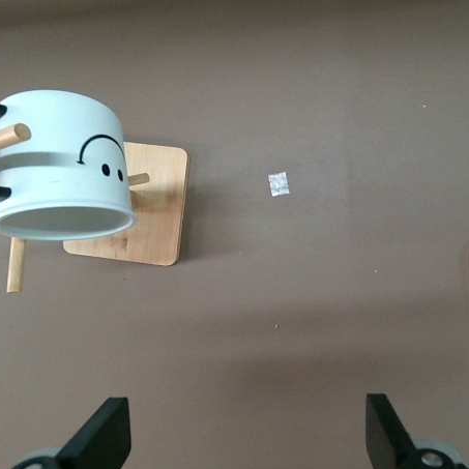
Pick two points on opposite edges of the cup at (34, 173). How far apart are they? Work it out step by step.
Actual span ≈ 10.8 cm
Edges: (23, 92), (44, 238)
Span in the image = √((44 - 23)² + (238 - 92)²) = 148 px
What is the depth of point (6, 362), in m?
0.577
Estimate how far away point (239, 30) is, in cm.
53.8
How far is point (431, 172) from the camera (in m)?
0.530
